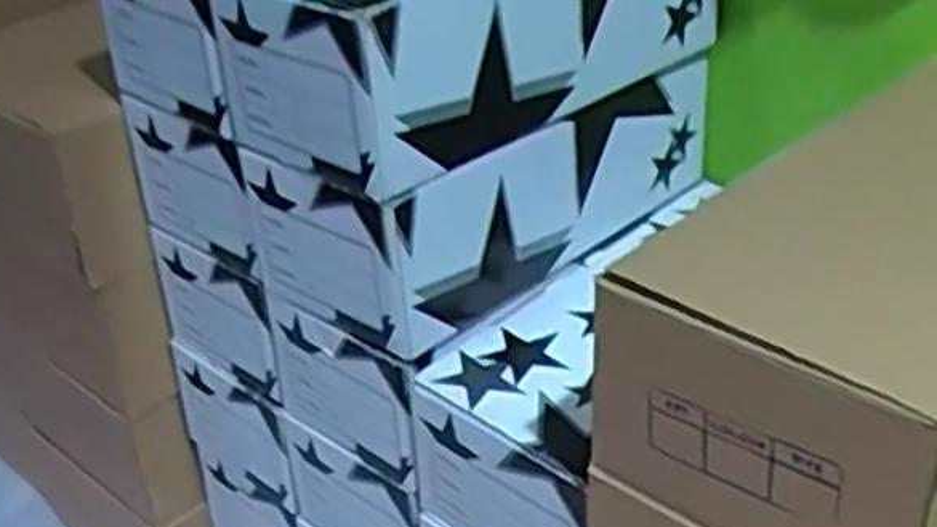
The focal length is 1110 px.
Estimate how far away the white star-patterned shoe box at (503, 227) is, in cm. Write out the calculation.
Edge pixels: (258, 253), (701, 163)
Real size: about 26.3 cm
Size in pixels = sqrt((701 - 258)^2 + (253 - 163)^2) = 452 px
Distance from the camera = focal length * real size / size in pixels = 1110 * 26.3 / 452 = 64.6 cm
